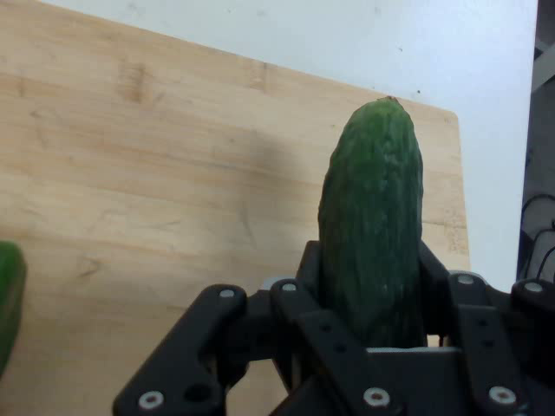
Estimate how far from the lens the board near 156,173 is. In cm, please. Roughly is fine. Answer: Around 24 centimetres.
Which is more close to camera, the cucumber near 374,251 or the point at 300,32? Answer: It's the cucumber near 374,251.
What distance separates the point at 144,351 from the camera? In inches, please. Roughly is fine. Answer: Close to 8 inches.
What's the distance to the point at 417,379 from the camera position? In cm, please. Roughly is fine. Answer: Approximately 11 centimetres.
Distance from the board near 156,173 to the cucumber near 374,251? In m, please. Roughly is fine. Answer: About 0.12 metres, straight-line.
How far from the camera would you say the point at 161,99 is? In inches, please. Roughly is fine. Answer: Roughly 10 inches.
